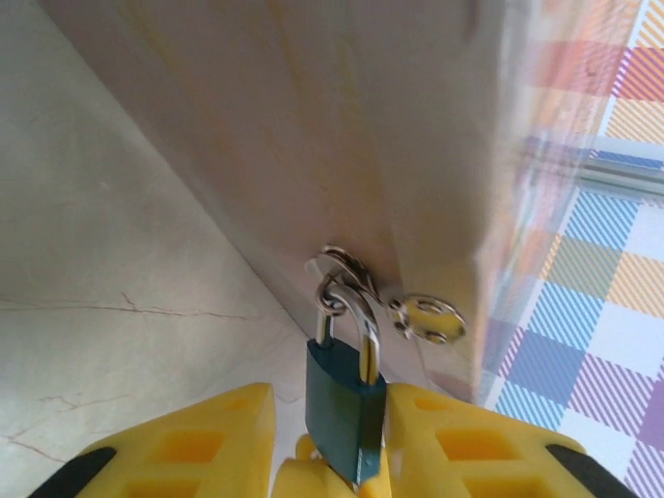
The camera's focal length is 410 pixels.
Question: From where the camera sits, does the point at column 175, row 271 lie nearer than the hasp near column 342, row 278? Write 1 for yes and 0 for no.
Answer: 0

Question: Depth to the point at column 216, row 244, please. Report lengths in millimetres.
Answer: 132 millimetres from the camera.

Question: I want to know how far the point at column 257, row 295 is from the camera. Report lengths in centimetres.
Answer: Maybe 15.9 centimetres.

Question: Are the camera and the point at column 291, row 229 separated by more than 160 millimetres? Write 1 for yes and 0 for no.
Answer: 0

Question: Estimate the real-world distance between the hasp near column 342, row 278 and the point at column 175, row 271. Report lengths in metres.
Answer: It comes to 0.057 metres.

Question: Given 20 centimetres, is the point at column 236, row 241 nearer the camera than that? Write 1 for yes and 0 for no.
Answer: 1

